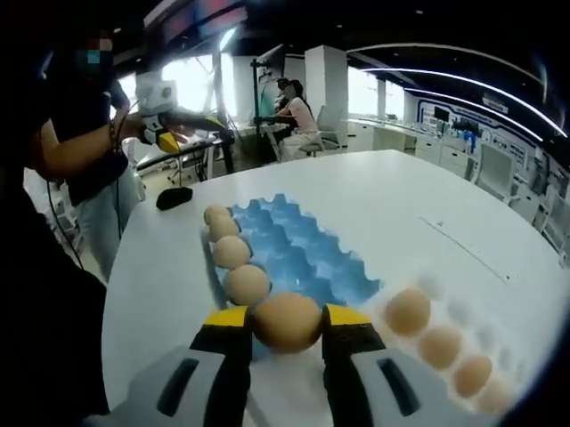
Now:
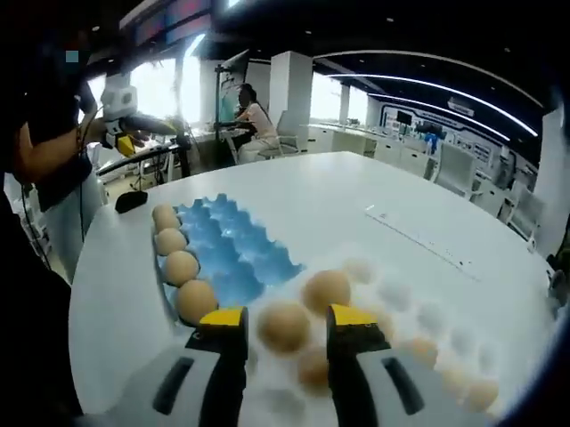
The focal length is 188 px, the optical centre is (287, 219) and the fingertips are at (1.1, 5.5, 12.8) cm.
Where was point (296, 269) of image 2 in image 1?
[374, 285]
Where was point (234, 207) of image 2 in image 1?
[297, 211]
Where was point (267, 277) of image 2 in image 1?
[347, 295]
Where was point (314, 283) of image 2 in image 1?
[400, 303]
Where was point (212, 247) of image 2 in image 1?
[279, 258]
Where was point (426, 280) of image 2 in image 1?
[478, 293]
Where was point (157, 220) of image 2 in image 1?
[211, 224]
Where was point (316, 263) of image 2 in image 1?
[394, 280]
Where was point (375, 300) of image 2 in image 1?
[445, 316]
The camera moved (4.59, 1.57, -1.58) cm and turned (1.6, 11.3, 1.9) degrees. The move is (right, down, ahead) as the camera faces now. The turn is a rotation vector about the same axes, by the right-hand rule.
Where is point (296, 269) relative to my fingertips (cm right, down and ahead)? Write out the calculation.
Match in image 1: (374, 285)
Lens distortion: too large to triangulate
Estimated depth: about 19.8 cm
Right of the camera = (x - centre x) * depth / focal length = (296 - 287) * 19.8 / 188 = 0.9 cm
Down from the camera = (y - centre y) * depth / focal length = (269 - 219) * 19.8 / 188 = 5.3 cm
From the fingertips = (right, down, depth) - fingertips = (0.9, 5.3, 19.8) - (1.1, 5.5, 12.8) = (-0.2, -0.2, 7.0) cm
Between the fingers? no
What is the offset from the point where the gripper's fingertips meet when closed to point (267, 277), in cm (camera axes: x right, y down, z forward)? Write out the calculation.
Match in image 1: (347, 295)
Lens distortion: too large to triangulate
Estimated depth: about 18.4 cm
Right of the camera: about -2.0 cm
Down from the camera: about 6.0 cm
From the fingertips = (right, down, depth) - fingertips = (-2.0, 6.0, 18.4) - (1.1, 5.5, 12.8) = (-3.1, 0.5, 5.6) cm
Between the fingers? no
